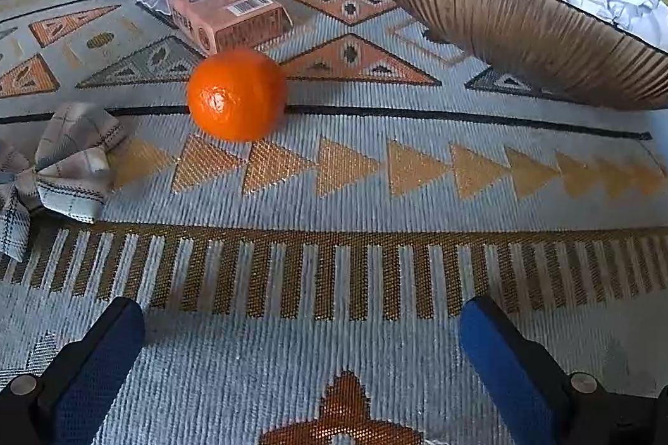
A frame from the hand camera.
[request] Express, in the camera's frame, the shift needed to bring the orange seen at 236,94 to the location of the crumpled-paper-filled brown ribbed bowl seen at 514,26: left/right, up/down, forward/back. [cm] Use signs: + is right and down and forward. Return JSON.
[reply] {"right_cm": 9.9, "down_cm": -2.4, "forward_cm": -2.0}
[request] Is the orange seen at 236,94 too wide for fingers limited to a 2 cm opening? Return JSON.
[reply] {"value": true}
